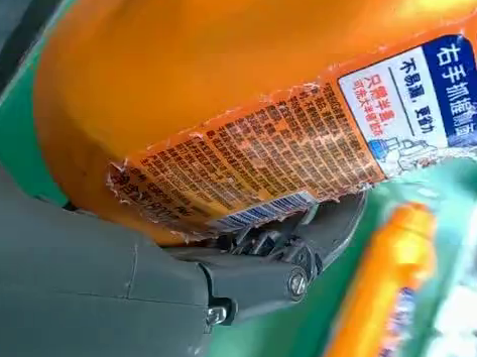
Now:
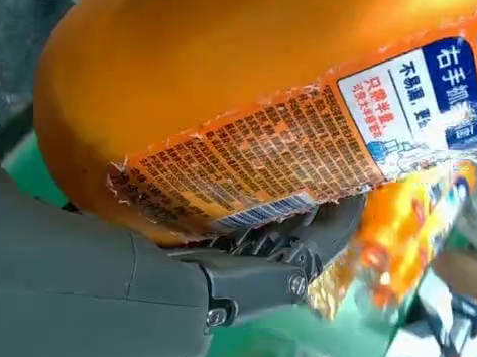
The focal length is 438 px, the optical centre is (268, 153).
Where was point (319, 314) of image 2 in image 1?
hidden
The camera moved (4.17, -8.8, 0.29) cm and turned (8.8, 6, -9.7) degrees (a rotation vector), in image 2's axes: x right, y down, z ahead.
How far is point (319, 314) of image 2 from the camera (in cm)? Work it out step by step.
Same point in image 1: hidden, so can't triangulate
Depth by eye ≈ 58.2 cm
